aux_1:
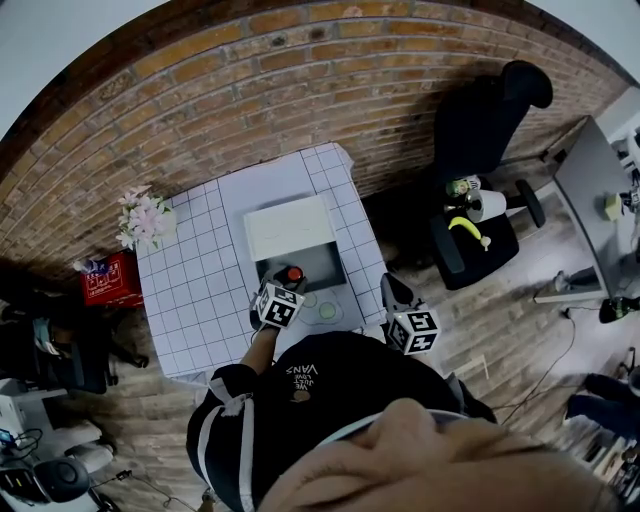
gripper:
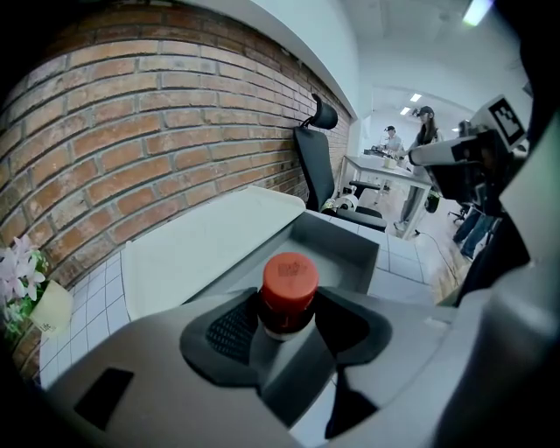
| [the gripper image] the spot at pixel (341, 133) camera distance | 153.6 centimetres |
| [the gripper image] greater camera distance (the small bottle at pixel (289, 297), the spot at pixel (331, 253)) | the spot at pixel (331, 253) |
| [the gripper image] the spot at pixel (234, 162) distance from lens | 45.9 centimetres |
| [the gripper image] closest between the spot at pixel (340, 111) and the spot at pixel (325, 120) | the spot at pixel (325, 120) |
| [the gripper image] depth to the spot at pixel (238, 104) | 37.2 centimetres |
